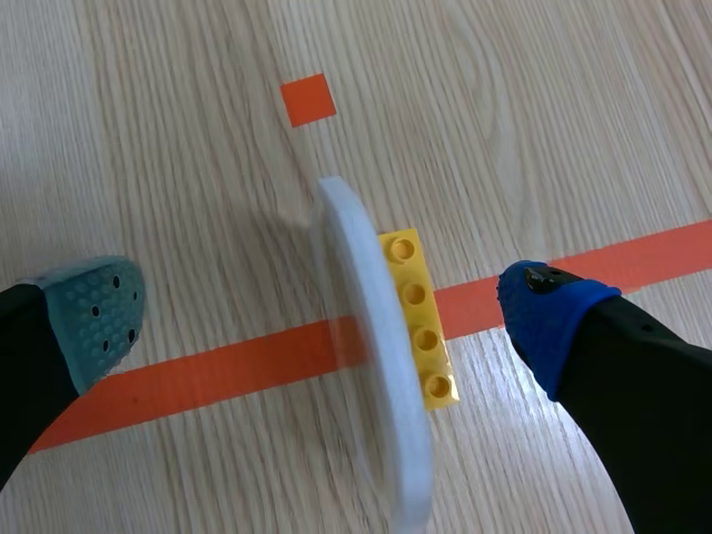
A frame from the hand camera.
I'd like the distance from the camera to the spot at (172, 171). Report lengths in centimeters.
18.1 centimeters
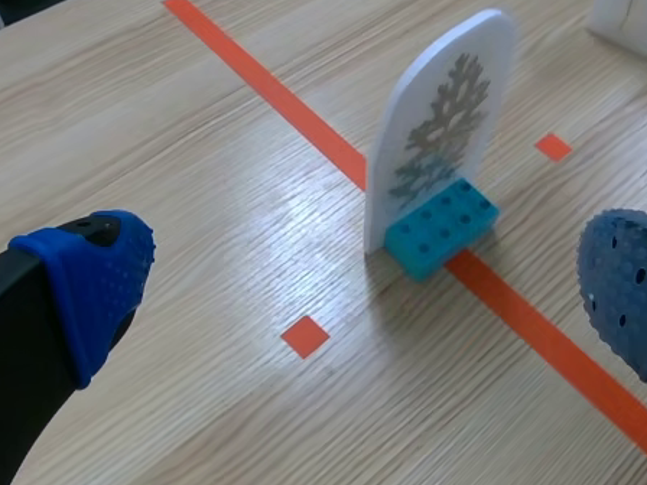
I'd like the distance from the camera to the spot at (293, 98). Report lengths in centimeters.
42.0 centimeters
